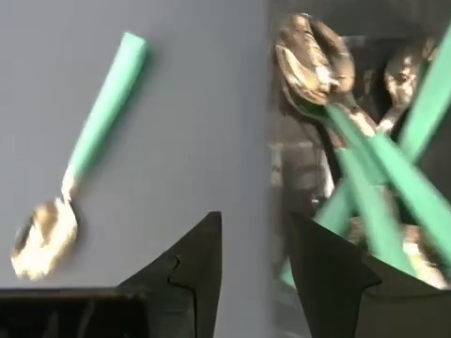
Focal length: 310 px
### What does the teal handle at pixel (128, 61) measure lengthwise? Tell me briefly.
Around 11.8 cm, longest side.

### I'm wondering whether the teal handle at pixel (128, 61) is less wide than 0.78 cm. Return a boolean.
False

